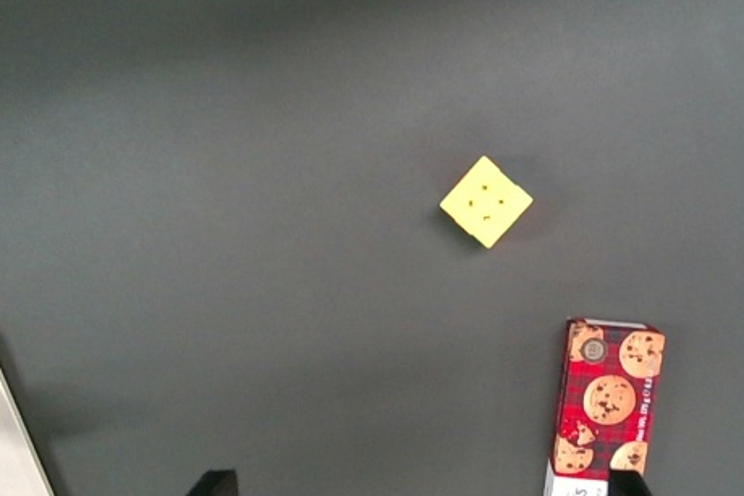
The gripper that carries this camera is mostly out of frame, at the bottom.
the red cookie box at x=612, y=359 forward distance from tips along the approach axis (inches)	15.9
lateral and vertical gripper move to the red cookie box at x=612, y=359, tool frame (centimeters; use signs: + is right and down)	(+14.9, +8.3)
